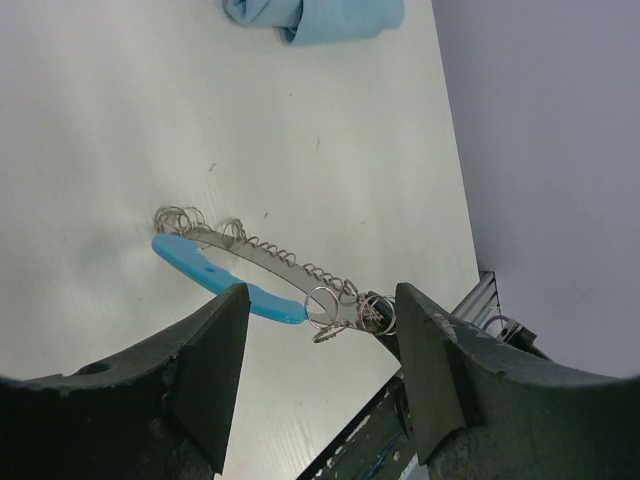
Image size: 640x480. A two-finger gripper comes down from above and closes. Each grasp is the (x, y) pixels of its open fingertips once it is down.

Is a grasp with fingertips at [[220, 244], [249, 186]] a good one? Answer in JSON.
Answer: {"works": false, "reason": "misses"}

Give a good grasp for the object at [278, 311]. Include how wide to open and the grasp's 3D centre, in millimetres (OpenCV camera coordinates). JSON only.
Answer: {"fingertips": [[242, 337], [267, 274]], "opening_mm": 38, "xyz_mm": [-40, 37, 219]}

